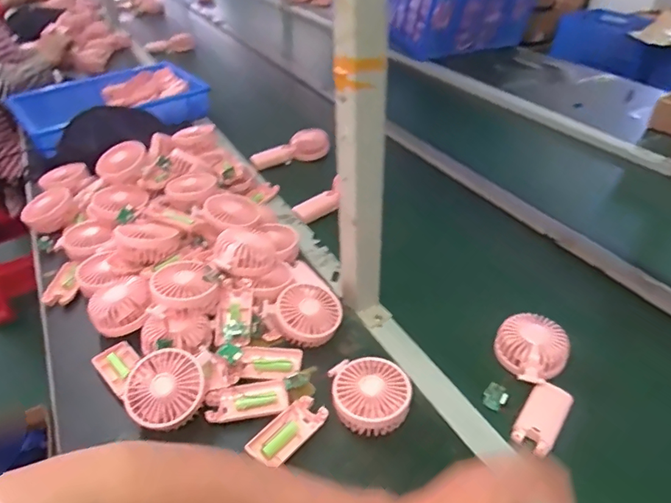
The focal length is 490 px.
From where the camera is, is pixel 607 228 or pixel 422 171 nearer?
pixel 422 171

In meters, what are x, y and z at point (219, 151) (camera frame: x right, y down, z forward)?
(-0.246, -0.213, 1.033)

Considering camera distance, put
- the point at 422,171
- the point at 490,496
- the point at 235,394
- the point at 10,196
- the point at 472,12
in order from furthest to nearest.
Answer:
1. the point at 472,12
2. the point at 10,196
3. the point at 422,171
4. the point at 235,394
5. the point at 490,496

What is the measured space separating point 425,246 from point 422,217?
0.185 feet

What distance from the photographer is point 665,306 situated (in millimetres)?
738

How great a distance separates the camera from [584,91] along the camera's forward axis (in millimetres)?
1413

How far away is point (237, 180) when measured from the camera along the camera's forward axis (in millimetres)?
923

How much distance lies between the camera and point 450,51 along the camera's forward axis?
1.723 metres

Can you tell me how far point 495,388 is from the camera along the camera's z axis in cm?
60.3

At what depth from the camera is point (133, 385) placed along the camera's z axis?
1.828 feet

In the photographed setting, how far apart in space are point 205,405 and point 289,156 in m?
0.698

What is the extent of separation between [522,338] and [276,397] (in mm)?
319

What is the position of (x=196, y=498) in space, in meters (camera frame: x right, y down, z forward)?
(-0.100, 0.178, 0.351)

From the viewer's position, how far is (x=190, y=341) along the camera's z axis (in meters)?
0.636

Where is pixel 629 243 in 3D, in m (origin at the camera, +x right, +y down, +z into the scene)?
(0.665, -0.017, 1.101)

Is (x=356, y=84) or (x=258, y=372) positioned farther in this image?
(x=258, y=372)

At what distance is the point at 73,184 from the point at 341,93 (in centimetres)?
64.9

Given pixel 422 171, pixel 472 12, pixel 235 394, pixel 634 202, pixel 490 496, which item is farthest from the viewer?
pixel 472 12

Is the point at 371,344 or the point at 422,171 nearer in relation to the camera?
the point at 371,344

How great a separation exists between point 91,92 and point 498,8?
1.359 m

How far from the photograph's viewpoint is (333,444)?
0.548 metres

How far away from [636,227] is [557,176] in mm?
208

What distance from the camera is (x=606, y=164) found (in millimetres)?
1114
